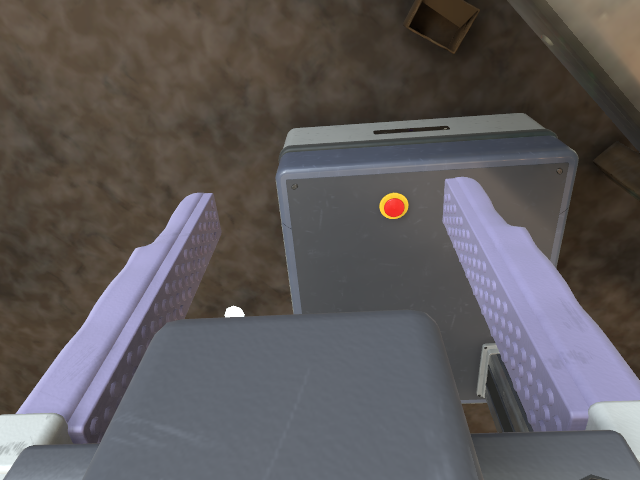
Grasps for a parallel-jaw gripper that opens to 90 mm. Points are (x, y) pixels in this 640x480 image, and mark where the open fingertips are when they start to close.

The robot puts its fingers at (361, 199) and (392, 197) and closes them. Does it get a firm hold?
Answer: No

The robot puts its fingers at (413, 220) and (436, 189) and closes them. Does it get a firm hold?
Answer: No

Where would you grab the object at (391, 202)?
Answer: [[369, 203], [418, 209]]

